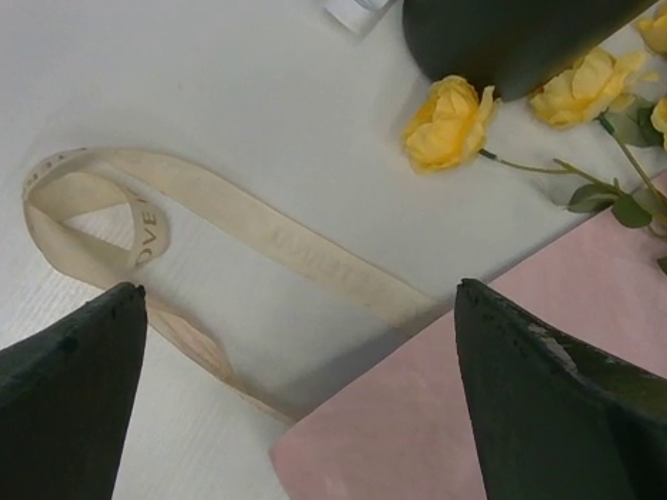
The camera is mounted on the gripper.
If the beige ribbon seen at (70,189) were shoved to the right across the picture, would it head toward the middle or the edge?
the middle

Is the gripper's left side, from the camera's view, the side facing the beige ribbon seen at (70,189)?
yes

